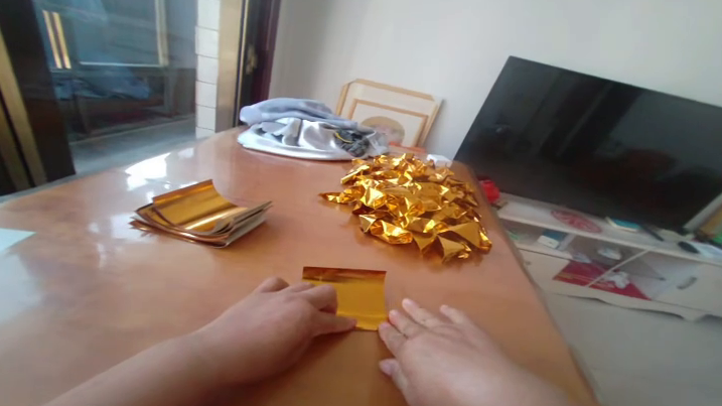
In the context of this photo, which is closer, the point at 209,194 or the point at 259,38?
the point at 209,194

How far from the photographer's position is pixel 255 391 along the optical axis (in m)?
0.30

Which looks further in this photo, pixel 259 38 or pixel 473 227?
pixel 259 38

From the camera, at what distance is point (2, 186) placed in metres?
0.76

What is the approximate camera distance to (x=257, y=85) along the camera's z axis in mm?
1372

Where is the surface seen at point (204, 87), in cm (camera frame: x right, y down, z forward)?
(-69.6, -69.2, 146.4)

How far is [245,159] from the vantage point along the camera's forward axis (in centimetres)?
153.3

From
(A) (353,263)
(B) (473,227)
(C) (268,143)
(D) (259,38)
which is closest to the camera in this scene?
(A) (353,263)

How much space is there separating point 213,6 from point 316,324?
5.018 feet

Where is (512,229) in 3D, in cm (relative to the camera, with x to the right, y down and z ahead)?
(73.6, 16.8, 151.5)

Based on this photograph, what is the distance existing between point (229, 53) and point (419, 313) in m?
1.47

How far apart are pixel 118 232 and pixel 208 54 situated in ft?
4.24

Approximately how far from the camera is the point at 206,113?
1.52 m

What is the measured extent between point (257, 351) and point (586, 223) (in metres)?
1.76

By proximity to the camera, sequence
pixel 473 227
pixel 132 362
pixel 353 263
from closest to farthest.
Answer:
pixel 132 362
pixel 353 263
pixel 473 227

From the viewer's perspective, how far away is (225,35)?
126.4 centimetres

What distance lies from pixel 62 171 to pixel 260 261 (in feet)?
2.13

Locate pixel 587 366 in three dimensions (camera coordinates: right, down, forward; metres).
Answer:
(1.329, 1.262, 1.846)

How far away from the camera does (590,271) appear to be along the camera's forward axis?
69.80 inches

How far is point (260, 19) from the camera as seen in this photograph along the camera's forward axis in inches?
47.92

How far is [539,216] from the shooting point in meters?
1.50

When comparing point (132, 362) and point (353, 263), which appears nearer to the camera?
point (132, 362)

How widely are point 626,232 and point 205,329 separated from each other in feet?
6.32
